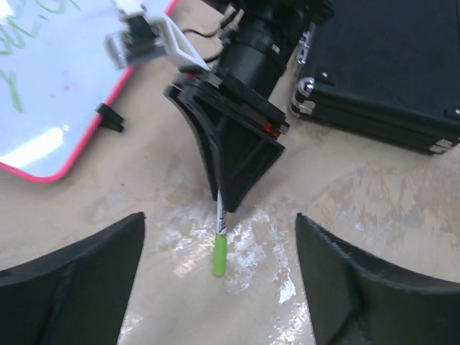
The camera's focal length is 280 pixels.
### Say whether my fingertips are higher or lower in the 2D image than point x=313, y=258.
The fingertips are higher in the 2D image.

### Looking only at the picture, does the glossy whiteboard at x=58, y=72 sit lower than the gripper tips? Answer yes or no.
No.

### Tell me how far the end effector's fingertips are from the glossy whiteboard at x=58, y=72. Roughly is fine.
I estimate 11 in.

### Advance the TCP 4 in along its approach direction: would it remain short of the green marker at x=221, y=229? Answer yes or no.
no

